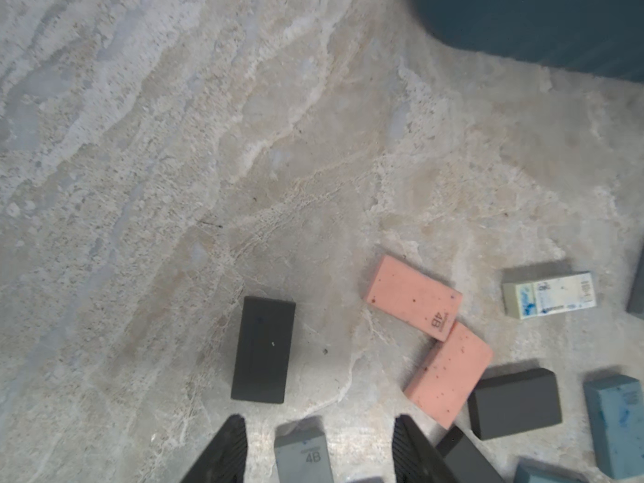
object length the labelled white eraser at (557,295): 0.04 metres
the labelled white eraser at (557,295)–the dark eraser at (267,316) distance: 0.14 metres
